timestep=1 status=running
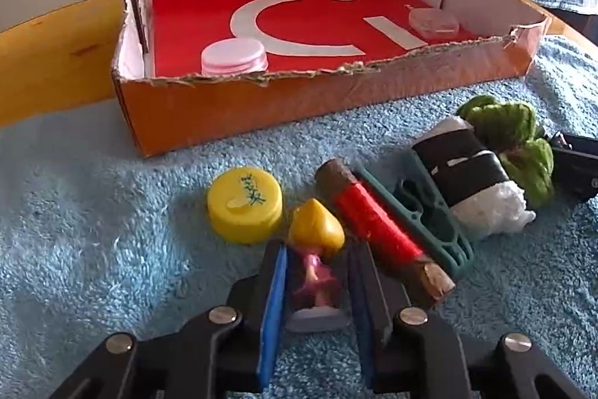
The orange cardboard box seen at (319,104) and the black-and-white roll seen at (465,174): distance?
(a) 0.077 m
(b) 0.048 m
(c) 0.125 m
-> (a)
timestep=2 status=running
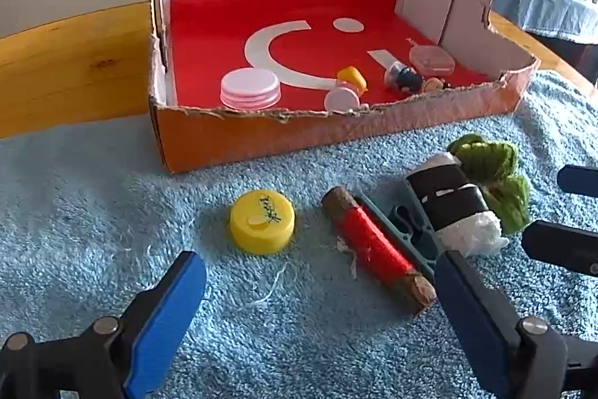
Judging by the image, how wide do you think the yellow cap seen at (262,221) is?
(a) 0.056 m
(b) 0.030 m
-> (b)
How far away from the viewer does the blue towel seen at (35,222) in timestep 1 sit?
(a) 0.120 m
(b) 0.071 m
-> (a)
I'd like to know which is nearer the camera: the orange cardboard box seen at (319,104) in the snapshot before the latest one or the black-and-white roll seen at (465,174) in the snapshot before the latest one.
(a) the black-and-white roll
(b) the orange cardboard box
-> (a)
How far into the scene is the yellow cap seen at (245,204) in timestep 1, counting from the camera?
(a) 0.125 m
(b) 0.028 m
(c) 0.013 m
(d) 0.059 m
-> (a)
